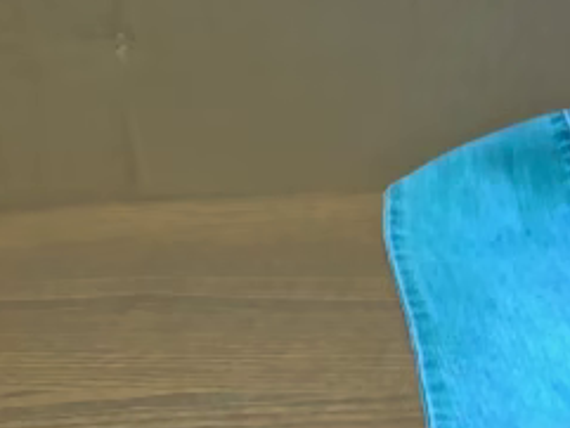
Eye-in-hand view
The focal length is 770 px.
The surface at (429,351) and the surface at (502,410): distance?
54mm
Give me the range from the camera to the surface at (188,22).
577mm
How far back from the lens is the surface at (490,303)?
478mm
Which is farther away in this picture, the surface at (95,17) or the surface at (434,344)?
the surface at (95,17)
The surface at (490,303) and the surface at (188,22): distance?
287mm
